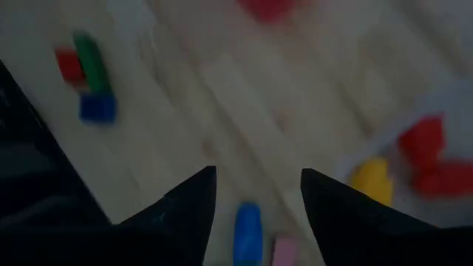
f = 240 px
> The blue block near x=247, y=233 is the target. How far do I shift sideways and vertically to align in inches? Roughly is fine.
Left: 0 inches, down: 6 inches
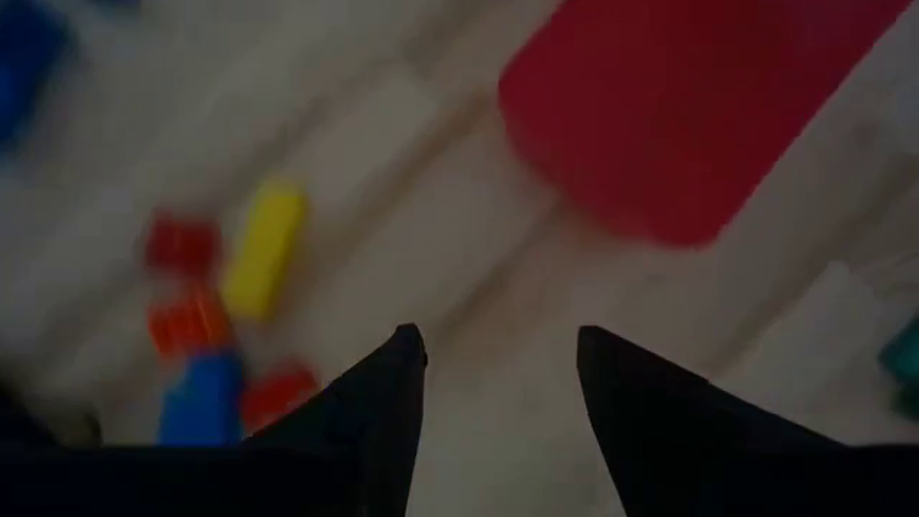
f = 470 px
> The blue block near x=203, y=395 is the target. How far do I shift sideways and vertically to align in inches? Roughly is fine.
Left: 6 inches, down: 4 inches
